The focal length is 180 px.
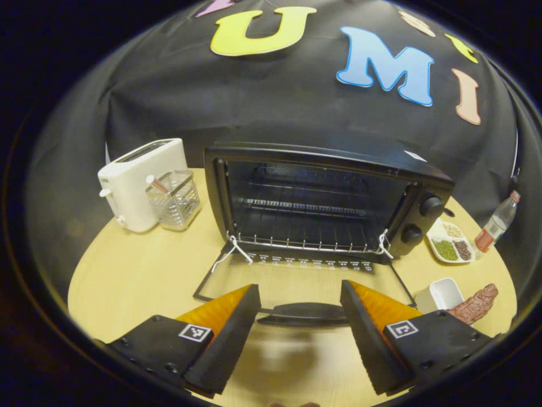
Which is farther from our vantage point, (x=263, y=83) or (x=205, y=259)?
(x=263, y=83)

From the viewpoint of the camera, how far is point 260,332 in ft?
0.598

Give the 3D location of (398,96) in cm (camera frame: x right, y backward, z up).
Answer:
(37.9, -35.9, 38.8)

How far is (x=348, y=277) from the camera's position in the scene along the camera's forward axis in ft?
0.843

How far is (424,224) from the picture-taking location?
8.10 inches

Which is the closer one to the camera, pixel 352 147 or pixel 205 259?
pixel 352 147

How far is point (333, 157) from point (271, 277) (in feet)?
0.724

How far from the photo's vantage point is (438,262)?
24.6 centimetres

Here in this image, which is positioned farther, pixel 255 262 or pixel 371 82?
pixel 371 82

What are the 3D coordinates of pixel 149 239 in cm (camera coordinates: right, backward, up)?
(-28.1, -33.6, -8.9)

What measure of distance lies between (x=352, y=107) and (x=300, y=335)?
0.611 m

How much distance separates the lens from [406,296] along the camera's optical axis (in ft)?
0.664

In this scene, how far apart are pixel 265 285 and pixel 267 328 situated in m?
0.080

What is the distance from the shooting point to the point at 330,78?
37.7 centimetres

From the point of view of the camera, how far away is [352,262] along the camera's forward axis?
28.4 centimetres

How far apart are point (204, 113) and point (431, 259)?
76.1 centimetres

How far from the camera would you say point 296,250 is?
315 mm

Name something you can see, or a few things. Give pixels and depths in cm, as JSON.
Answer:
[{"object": "handle", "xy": [303, 314], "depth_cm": 20.5}]
